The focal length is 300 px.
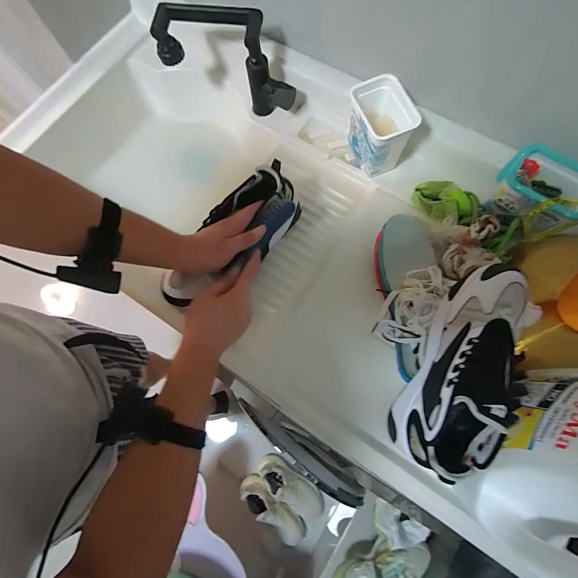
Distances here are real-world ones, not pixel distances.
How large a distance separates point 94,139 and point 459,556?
164.7 centimetres

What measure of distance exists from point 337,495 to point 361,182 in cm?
69.6

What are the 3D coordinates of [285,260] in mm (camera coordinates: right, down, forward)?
(-7, -53, 558)

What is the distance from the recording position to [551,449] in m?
0.297

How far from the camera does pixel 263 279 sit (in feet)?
1.780

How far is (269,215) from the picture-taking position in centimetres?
46.9

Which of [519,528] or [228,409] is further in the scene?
[228,409]

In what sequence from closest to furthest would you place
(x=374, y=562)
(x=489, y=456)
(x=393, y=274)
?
(x=489, y=456)
(x=393, y=274)
(x=374, y=562)

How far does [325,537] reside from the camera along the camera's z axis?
3.974ft

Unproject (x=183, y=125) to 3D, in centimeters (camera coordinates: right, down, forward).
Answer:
(-28.4, -43.9, 80.0)

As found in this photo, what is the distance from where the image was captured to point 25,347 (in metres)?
0.330

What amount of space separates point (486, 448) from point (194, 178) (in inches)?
34.29

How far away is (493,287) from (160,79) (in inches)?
33.60

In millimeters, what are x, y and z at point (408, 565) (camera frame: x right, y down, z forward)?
(350, 812, 876)

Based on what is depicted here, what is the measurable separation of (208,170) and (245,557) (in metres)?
1.466

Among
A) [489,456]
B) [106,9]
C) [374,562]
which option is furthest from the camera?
[374,562]

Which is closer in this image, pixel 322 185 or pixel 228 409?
pixel 322 185

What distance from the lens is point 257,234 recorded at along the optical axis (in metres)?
0.451

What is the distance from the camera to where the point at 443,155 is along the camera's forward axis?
0.579 meters

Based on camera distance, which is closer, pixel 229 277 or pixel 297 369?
pixel 229 277

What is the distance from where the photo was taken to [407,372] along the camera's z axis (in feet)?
1.500

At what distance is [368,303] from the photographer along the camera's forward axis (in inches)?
20.72

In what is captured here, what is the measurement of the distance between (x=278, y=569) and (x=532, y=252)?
4.495 feet
